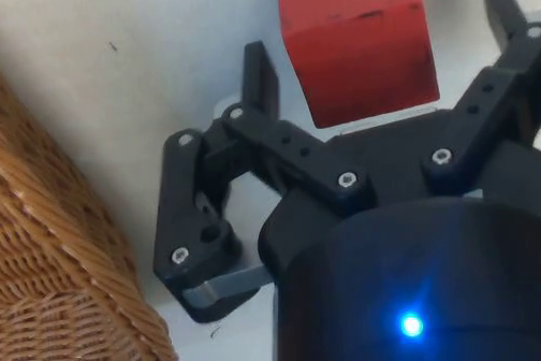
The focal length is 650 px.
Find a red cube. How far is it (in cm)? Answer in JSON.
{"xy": [352, 12], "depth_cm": 21.6}
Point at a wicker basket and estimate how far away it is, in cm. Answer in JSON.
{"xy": [44, 288], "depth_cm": 37.8}
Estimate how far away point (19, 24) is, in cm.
26.8
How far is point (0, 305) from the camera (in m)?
0.387
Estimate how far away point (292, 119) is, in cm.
31.4
